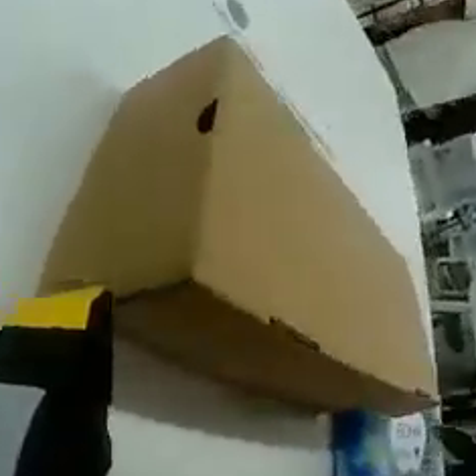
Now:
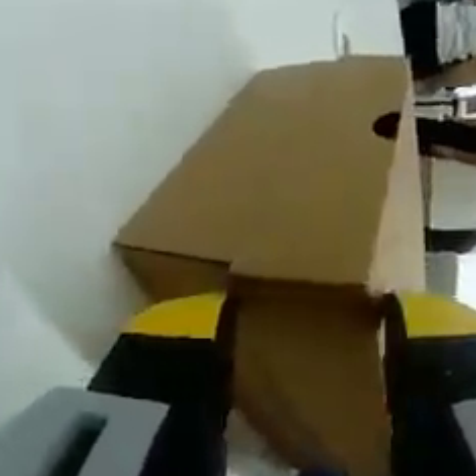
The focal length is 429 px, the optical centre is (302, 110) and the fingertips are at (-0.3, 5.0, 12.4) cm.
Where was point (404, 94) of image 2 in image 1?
[223, 77]
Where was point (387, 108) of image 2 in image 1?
[207, 101]
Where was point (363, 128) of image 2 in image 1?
[190, 128]
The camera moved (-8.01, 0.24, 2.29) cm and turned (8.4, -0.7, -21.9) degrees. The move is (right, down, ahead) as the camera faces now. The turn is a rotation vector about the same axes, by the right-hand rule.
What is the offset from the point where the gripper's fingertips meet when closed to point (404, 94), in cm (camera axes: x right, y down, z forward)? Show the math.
Match in image 1: (223, 77)
Lens distortion: small
With the camera's turn undone = (223, 77) rotated by (-8.4, 0.7, 21.9) degrees = (235, 113)
Shift in x = 235 - 404 = -169 px
Pixels from centre = 235 - 302 = -67 px
Depth = (focal length × move right - pixels from centre × move ahead) / shift = (429 × (-8.01) - (-67) × 2.29) / (-169) = (-3436.29 - (-153.43)) / (-169) = -3282.86 / (-169) = 19.4 cm
Right of the camera = (x - centre x) × depth / focal length = (404 - 302) × 19.4 / 429 = 4.6 cm
Down from the camera = (y - centre y) × depth / focal length = (94 - 110) × 19.4 / 429 = -0.7 cm
From the fingertips = (right, down, depth) - fingertips = (4.6, -0.7, 19.4) - (-0.3, 5.0, 12.4) = (4.9, -5.7, 7.0) cm
If I closed now, would that point be between the fingertips? no
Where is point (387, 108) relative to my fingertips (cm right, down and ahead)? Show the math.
Match in image 1: (207, 101)
Lens distortion: small
With the camera's turn undone = (207, 101) rotated by (-8.4, 0.7, 21.9) degrees = (211, 129)
Shift in x = 211 - 387 = -176 px
Pixels from centre = 211 - 302 = -91 px
Depth = (focal length × move right - pixels from centre × move ahead) / shift = (429 × (-8.01) - (-91) × 2.29) / (-176) = (-3436.29 - (-208.39)) / (-176) = -3227.9 / (-176) = 18.3 cm
Right of the camera = (x - centre x) × depth / focal length = (387 - 302) × 18.3 / 429 = 3.6 cm
Down from the camera = (y - centre y) × depth / focal length = (108 - 110) × 18.3 / 429 = -0.1 cm
From the fingertips = (right, down, depth) - fingertips = (3.6, -0.1, 18.3) - (-0.3, 5.0, 12.4) = (3.9, -5.1, 5.9) cm
If I closed now, would that point be between the fingertips? no
